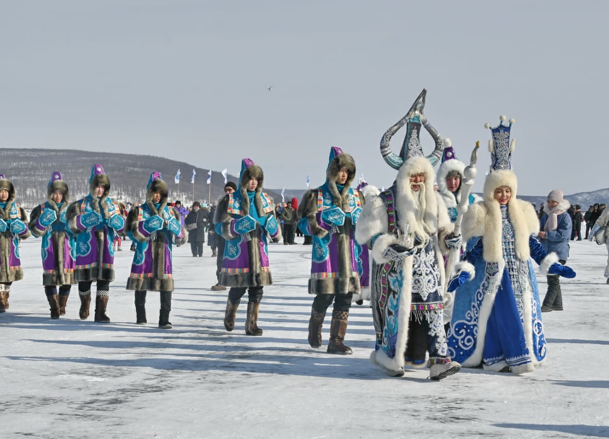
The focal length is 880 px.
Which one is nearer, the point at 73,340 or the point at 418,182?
the point at 418,182

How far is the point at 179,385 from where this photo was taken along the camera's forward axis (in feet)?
23.9

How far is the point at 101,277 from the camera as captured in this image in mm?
11376

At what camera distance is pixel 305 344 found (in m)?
9.59

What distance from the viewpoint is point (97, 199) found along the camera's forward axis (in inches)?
456

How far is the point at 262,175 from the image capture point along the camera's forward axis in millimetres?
10275

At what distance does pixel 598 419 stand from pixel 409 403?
134 centimetres

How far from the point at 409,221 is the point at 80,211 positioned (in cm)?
560

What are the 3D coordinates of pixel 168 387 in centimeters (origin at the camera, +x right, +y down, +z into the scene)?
(-111, 137, 718)

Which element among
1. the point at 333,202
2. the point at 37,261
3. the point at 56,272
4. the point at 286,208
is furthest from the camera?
the point at 286,208

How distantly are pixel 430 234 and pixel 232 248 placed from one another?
10.3 feet

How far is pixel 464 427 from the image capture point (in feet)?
18.9

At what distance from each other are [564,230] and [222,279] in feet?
19.1

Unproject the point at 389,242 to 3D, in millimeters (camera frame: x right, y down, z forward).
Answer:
(722, 195, 7441)

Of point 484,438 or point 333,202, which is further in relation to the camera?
point 333,202

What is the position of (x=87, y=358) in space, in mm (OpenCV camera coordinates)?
(-2109, 1354, 8579)

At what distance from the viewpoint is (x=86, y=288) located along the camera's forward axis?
11.8 metres

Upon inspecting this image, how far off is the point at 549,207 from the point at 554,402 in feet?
23.1

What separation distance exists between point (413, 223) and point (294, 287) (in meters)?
9.46

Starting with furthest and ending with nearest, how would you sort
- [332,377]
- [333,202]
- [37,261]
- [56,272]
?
[37,261], [56,272], [333,202], [332,377]

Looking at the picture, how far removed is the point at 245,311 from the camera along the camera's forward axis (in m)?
12.9

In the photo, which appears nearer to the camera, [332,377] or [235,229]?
[332,377]

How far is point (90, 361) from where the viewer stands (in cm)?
839
